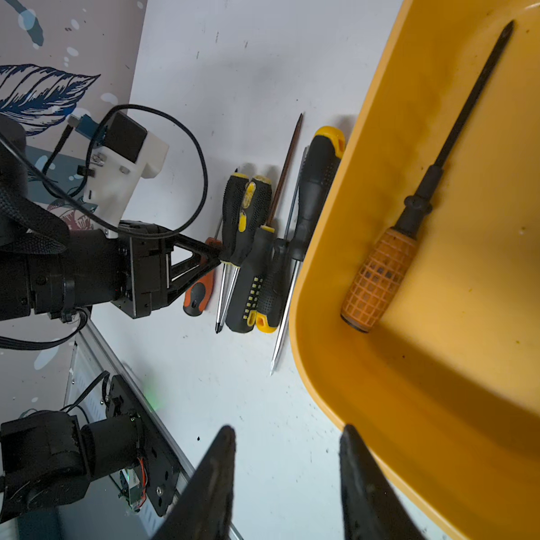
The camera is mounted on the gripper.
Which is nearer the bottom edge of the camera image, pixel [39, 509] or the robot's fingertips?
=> Pixel [39, 509]
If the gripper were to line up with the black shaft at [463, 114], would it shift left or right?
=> Right
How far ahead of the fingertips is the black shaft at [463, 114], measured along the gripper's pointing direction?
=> 0.137 m
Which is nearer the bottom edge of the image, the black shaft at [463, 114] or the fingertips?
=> The fingertips
